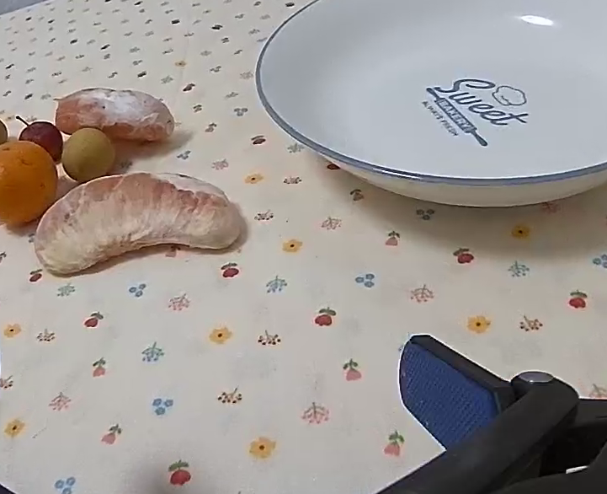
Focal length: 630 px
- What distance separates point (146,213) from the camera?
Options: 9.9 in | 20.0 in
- 9.9 in
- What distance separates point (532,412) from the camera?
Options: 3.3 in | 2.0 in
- 3.3 in
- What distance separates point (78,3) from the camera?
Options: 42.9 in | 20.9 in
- 20.9 in
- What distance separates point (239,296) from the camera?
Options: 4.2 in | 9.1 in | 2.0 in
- 9.1 in
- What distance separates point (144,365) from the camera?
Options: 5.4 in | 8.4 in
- 8.4 in
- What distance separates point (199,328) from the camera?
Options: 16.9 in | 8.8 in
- 8.8 in
